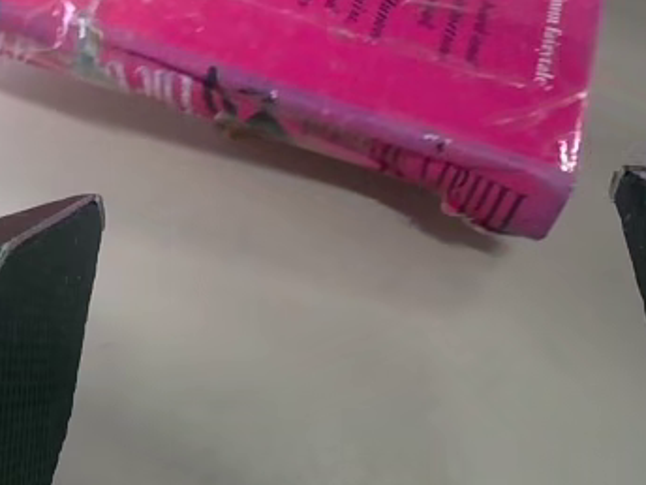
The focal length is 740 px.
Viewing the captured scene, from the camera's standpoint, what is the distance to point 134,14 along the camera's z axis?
0.524ft

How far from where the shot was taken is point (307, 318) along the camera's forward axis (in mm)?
171

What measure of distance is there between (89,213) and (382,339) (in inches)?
3.49

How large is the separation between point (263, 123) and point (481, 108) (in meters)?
0.048

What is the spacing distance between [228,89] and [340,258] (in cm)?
4.8

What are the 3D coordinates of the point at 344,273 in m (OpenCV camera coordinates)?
(0.005, 0.007, 0.176)

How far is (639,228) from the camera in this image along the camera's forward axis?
99mm

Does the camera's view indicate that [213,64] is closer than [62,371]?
No

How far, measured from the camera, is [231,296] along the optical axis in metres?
0.171

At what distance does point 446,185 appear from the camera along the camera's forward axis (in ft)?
0.546

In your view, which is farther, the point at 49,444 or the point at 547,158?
the point at 547,158

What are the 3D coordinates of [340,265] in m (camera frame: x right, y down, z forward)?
(0.004, 0.005, 0.176)

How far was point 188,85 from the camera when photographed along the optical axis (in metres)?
0.161

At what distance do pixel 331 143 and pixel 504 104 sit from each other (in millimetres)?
39

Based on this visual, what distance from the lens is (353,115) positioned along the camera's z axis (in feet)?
0.519

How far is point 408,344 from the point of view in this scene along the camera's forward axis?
170 millimetres

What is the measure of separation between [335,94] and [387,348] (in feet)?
0.189

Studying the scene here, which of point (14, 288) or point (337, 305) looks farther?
point (337, 305)

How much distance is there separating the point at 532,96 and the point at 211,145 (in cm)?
7.8

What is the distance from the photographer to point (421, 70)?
0.533 ft

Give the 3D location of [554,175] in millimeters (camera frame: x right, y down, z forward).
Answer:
(48, -14, 157)
